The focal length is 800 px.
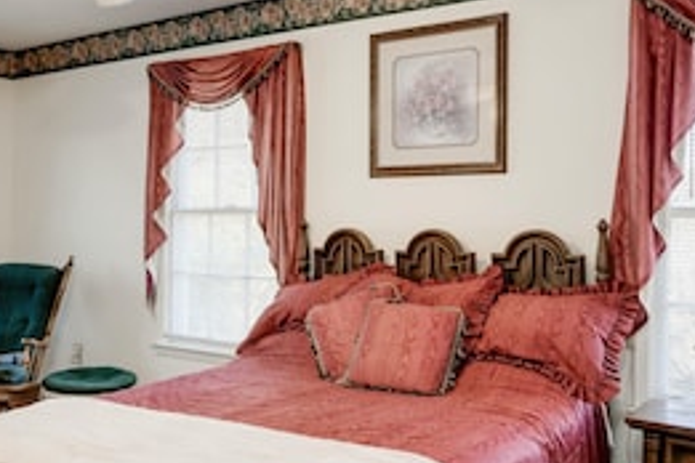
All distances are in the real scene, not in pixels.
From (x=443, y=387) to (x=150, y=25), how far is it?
3.17 m

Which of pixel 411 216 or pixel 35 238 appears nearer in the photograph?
pixel 411 216

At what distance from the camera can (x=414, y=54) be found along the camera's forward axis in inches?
157

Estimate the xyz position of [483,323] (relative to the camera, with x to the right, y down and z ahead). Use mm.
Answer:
(565, 383, 3375)

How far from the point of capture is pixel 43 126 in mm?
5627

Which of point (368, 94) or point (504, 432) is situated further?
point (368, 94)

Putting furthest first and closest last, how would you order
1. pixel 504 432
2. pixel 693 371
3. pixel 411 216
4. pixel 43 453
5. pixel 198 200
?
pixel 198 200 → pixel 411 216 → pixel 693 371 → pixel 504 432 → pixel 43 453

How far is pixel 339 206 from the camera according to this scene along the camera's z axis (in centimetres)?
426

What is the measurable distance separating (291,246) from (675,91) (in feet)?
6.69

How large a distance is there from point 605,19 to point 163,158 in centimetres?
269

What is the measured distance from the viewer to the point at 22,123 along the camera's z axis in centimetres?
576

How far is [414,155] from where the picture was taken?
3.99 m

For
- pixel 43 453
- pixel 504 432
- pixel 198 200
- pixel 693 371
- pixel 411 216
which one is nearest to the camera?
pixel 43 453

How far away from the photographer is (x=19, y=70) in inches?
226

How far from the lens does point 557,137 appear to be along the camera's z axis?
11.8ft

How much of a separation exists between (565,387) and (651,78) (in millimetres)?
1313

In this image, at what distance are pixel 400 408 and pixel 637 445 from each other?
1.19m

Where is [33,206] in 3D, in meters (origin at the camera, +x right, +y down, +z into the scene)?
(-2.26, -0.18, 5.70)

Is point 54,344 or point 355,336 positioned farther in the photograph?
point 54,344

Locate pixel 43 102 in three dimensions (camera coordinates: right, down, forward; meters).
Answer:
(-2.16, -0.92, 5.62)

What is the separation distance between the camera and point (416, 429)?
2.53 metres

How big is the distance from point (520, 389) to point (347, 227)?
1500 millimetres

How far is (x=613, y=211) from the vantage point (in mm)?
3412
